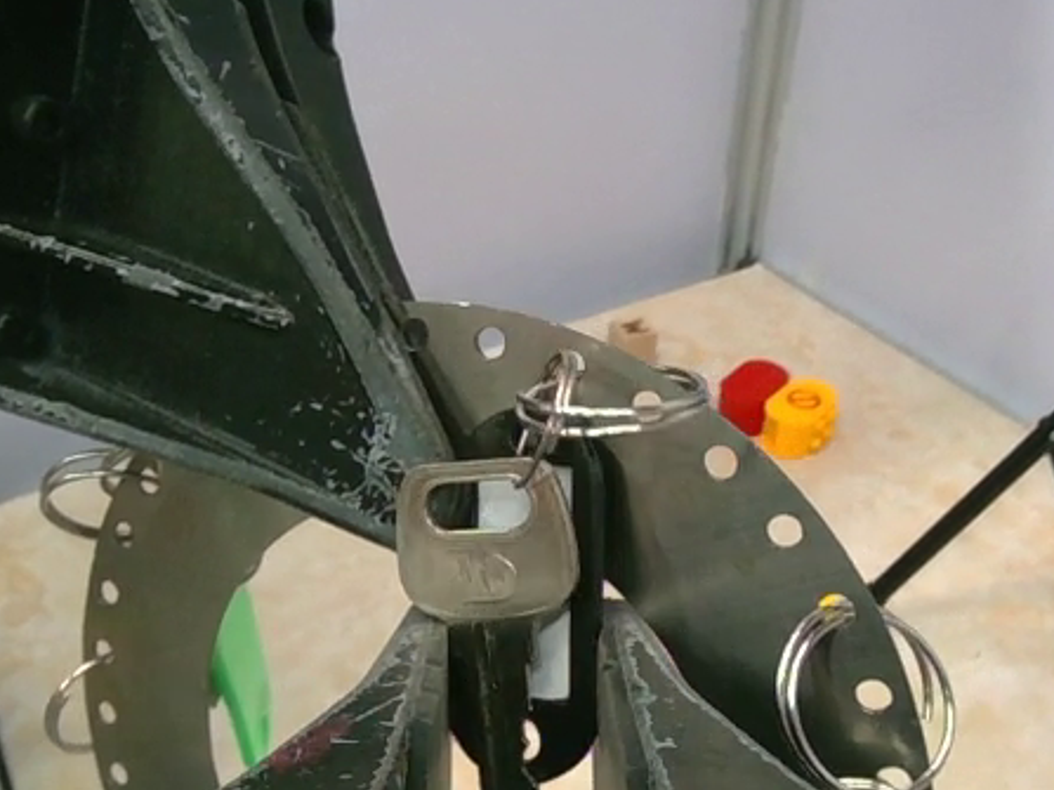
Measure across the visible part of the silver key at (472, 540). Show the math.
Real size ≈ 2.3 cm
Opposite edges: (396, 544), (573, 536)
Size in pixels = √((573 − 396)² + (544 − 536)²) = 177 px
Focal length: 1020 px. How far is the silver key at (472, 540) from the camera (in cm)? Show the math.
Depth = focal length × real size ÷ size in pixels = 1020 × 2.3 ÷ 177 = 13.3 cm
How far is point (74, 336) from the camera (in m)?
0.15
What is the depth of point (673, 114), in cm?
88.1
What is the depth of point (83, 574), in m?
0.62
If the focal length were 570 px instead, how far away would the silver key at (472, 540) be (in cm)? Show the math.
Depth = focal length × real size ÷ size in pixels = 570 × 2.3 ÷ 177 = 7.4 cm
